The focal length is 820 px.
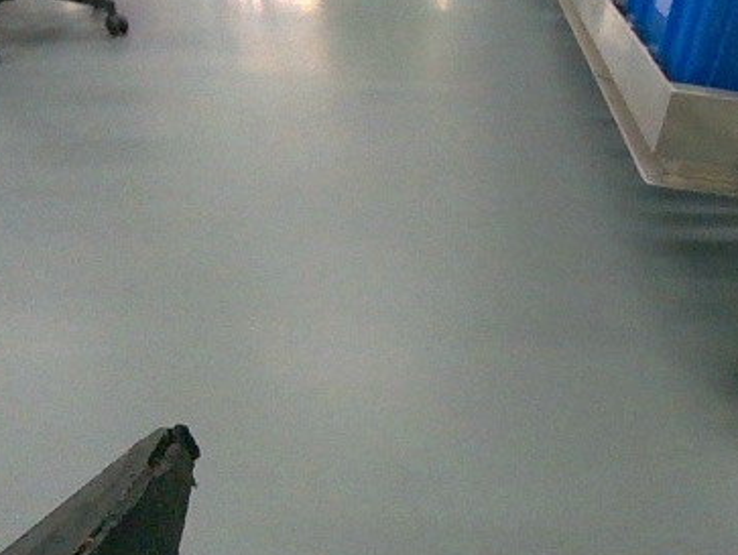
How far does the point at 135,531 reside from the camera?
0.091 meters

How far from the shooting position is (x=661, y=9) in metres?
0.918

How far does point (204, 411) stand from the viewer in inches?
38.40

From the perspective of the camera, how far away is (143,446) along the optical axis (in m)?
0.099
